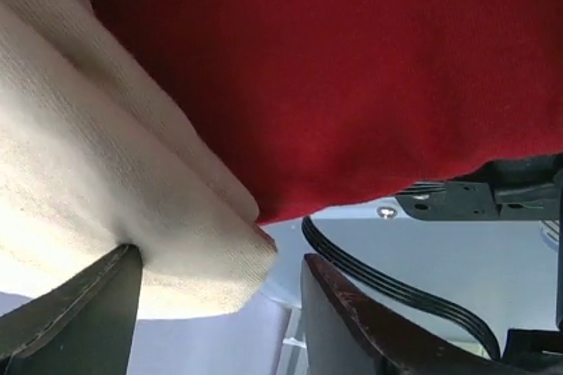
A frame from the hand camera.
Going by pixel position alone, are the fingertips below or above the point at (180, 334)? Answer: above
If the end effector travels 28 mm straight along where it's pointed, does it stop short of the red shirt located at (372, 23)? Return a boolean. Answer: false
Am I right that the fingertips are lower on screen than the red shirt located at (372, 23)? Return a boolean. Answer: true
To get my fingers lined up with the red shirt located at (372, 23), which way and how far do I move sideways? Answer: right by 3.2 cm
